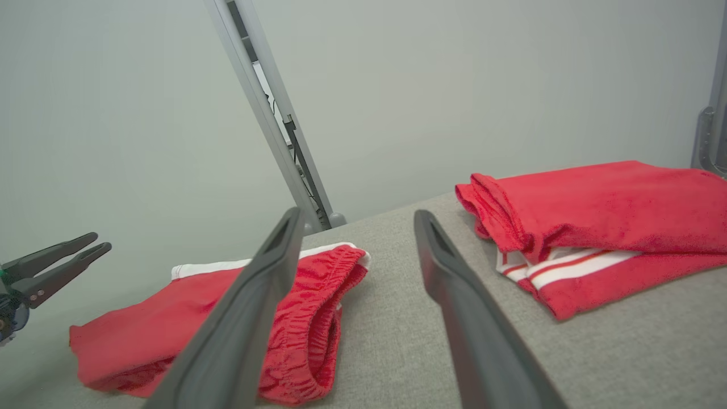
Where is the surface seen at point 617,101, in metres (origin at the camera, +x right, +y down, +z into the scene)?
(0.608, -0.234, 0.642)

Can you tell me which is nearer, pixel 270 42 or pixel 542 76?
pixel 270 42

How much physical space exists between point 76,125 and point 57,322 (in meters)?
0.427

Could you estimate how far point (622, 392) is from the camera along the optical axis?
13.0cm

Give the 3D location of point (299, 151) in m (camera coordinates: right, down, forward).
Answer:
(-0.147, -0.112, 0.652)

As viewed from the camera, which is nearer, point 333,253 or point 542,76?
point 333,253

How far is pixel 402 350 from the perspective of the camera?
0.607 feet

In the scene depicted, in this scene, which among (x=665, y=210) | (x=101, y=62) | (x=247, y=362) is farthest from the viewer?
(x=101, y=62)

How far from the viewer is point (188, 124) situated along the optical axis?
597mm

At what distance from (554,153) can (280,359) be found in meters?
0.768

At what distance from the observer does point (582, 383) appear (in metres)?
0.139

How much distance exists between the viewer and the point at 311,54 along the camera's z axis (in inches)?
22.26

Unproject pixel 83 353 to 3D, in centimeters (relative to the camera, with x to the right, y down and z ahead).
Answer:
(-22.9, 12.7, 21.4)

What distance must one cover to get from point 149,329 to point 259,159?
460 millimetres

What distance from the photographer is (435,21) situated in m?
0.555

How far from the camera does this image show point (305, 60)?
1.866ft

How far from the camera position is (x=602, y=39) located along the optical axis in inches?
23.11

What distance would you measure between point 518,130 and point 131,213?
95.7cm

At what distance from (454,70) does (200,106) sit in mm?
545

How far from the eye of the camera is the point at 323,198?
0.693 metres

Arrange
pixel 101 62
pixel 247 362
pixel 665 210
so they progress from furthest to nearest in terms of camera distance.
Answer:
pixel 101 62 → pixel 665 210 → pixel 247 362

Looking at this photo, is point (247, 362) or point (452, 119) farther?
point (452, 119)

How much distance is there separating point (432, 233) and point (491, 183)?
225 mm
